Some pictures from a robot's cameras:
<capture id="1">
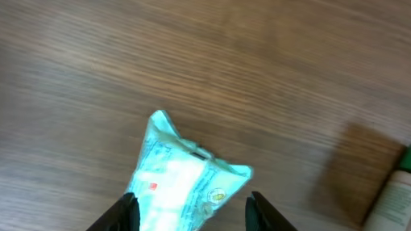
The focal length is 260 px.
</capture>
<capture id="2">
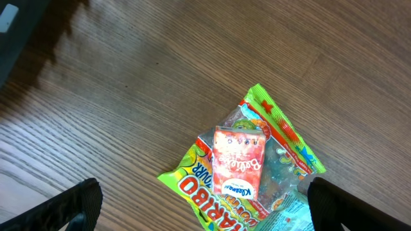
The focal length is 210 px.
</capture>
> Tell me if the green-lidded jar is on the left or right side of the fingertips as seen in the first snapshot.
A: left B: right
B
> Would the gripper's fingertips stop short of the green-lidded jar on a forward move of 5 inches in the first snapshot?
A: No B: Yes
A
